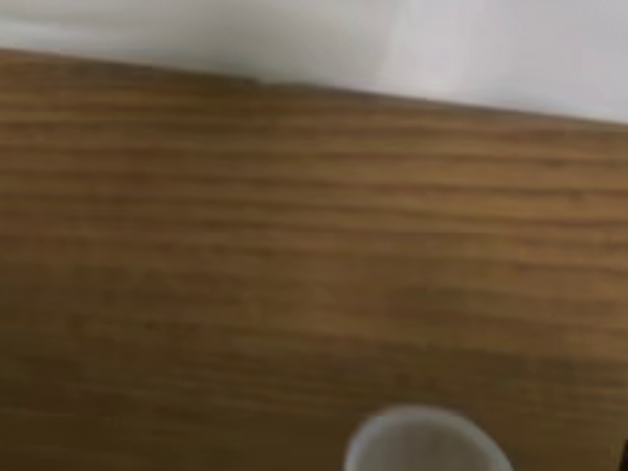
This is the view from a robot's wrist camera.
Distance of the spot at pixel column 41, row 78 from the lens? 27.4 cm
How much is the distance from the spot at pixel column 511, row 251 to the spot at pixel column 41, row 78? 14.4 cm
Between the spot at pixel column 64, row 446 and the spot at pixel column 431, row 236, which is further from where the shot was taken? the spot at pixel column 431, row 236
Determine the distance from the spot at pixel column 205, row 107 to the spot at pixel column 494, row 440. 12.2 cm
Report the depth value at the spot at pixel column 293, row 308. 24.7 cm
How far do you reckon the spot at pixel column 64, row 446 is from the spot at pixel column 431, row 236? 11.4 cm
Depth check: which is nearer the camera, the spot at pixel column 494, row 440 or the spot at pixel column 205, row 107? the spot at pixel column 494, row 440
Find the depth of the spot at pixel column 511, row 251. 26.8 cm
